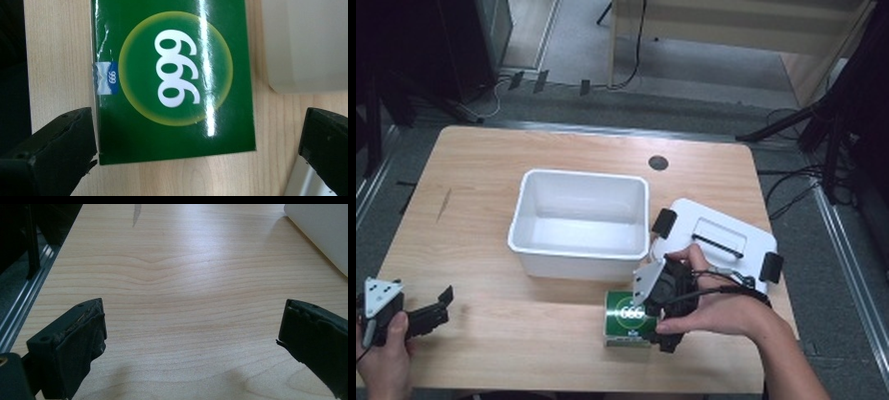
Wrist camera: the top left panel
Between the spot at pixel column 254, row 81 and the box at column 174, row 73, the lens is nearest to the box at column 174, row 73.
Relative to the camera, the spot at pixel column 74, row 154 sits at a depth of 7 cm.
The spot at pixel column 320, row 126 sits 7 cm from the camera.
